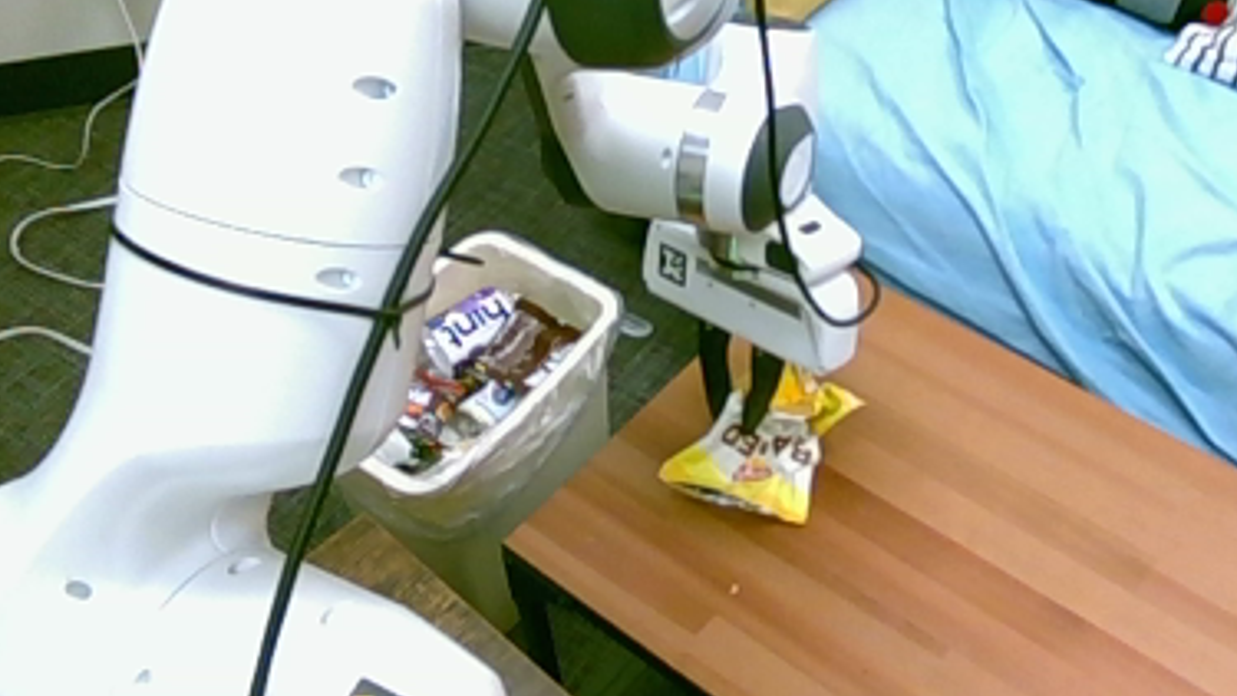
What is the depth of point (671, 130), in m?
0.864
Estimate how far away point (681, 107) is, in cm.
86.9
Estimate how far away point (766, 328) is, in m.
1.016
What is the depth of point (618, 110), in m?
0.873
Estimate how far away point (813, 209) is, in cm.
99.5
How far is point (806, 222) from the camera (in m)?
0.979
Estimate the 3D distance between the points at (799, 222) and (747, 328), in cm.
10.4
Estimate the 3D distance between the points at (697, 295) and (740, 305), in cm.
4.7
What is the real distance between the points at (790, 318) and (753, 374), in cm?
7.9
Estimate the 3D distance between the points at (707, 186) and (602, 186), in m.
0.077
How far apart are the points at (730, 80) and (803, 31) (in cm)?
7.6
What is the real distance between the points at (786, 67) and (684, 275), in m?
0.224
